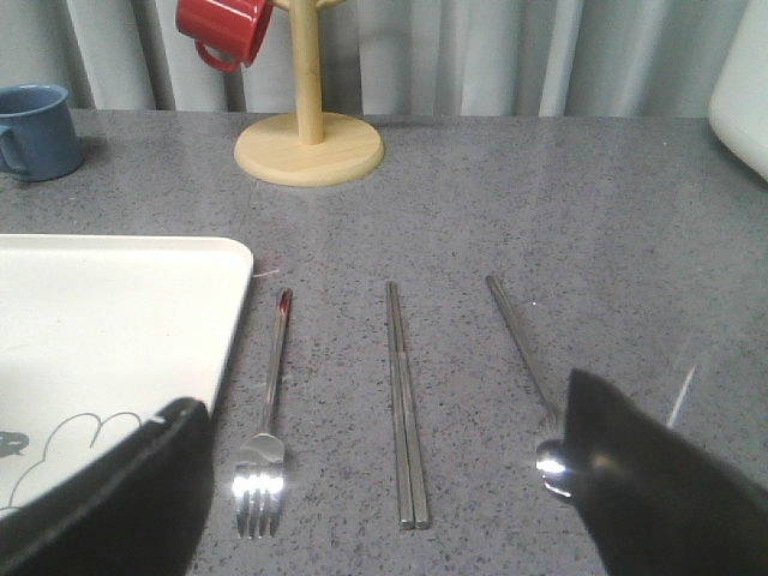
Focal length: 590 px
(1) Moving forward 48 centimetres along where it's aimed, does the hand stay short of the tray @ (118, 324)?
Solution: No
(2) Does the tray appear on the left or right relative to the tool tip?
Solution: Left
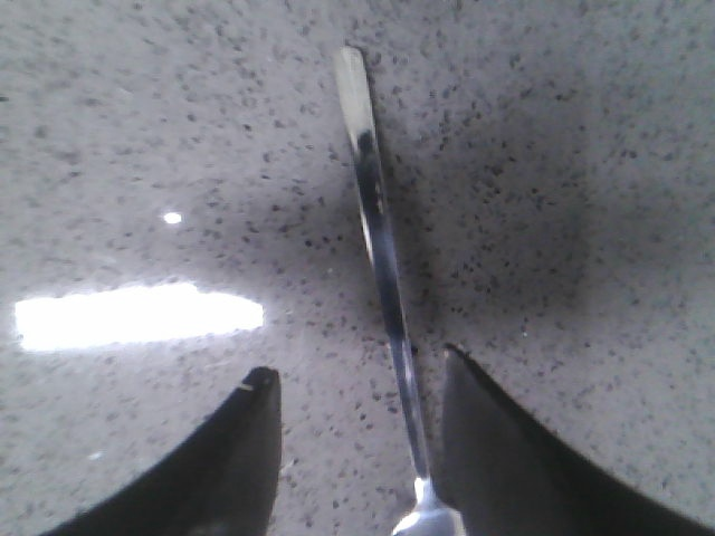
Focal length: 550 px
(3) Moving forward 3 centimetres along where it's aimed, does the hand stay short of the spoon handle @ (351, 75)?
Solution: Yes
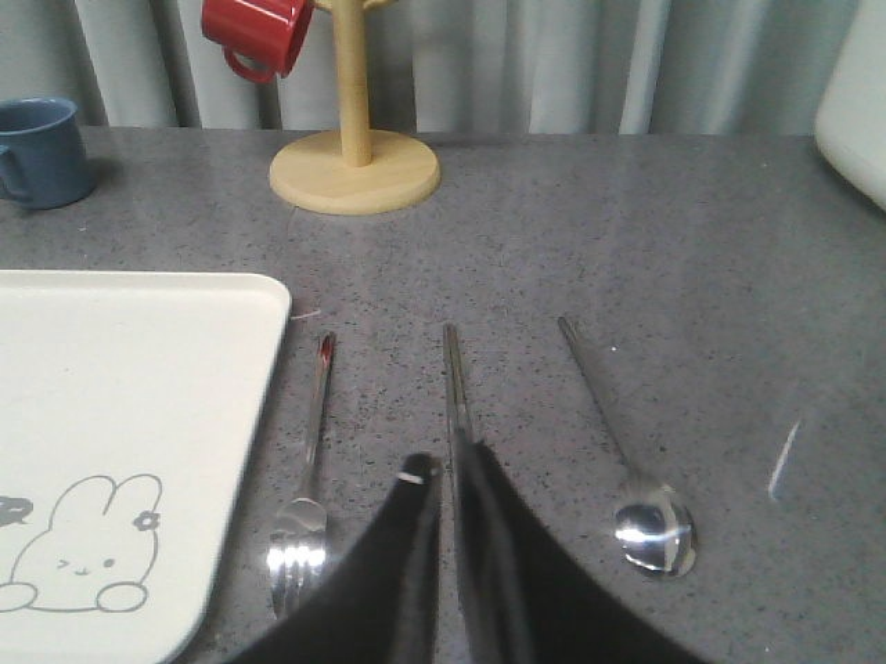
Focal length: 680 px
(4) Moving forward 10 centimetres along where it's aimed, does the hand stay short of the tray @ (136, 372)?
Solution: Yes
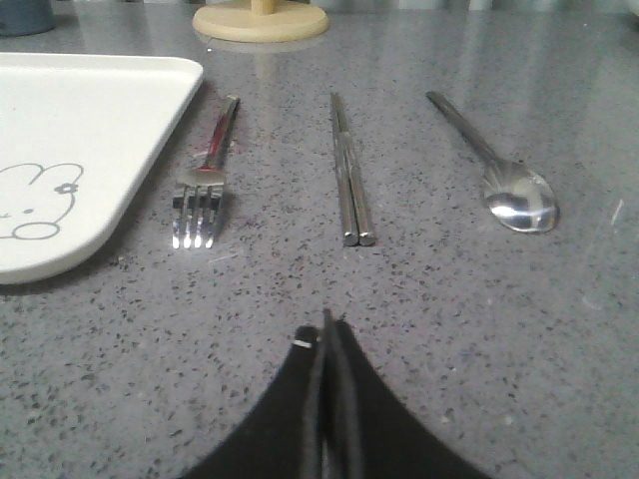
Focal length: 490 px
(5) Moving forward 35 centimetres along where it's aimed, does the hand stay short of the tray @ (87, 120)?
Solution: No
